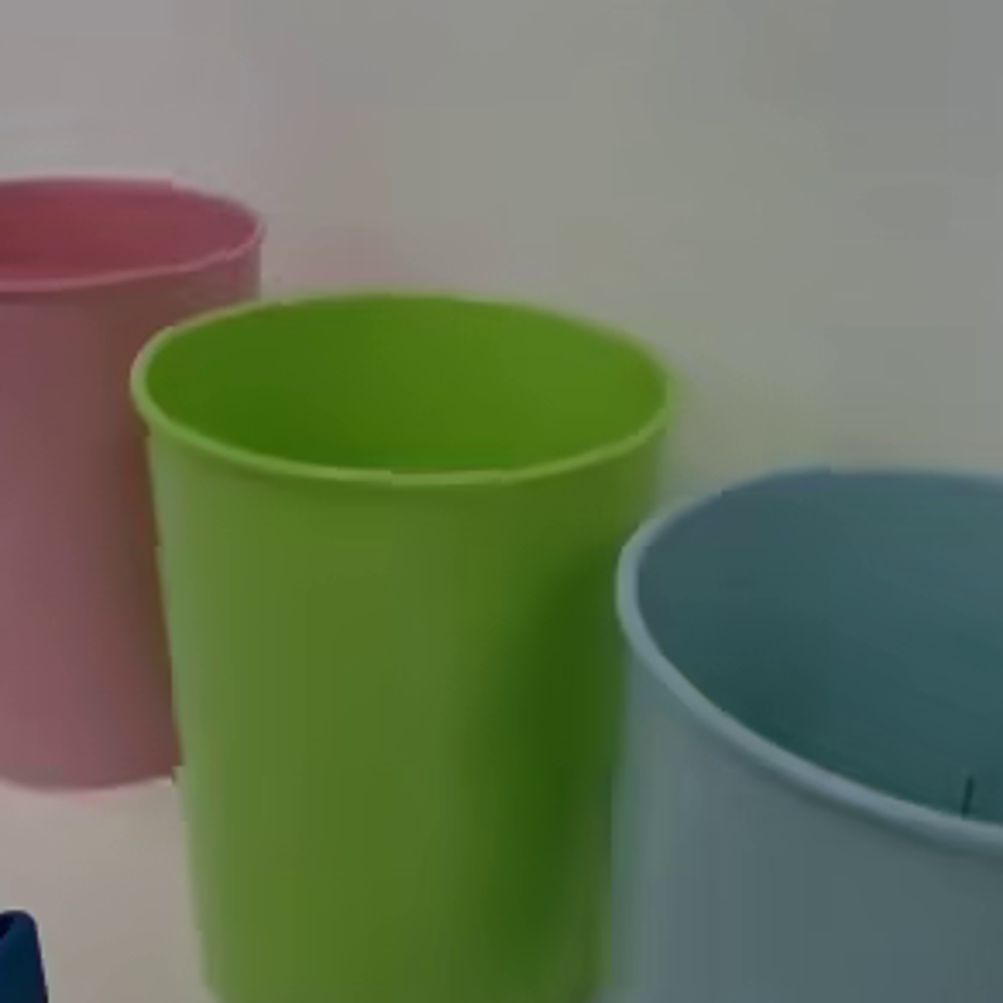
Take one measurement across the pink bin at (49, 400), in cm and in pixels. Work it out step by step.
True span ≈ 26.8 cm
Opposite edges: (49, 180), (49, 784)
Span in the image = 784 − 180 = 604 px
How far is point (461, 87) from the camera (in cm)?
53.2
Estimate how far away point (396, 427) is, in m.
0.494
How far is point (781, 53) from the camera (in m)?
0.439
